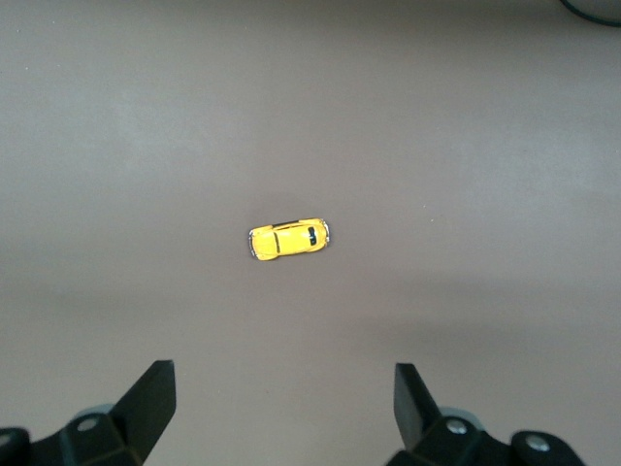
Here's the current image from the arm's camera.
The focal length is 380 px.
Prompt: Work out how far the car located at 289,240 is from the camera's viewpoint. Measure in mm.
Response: 512 mm

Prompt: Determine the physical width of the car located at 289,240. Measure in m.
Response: 0.044 m

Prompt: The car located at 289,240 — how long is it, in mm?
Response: 110 mm

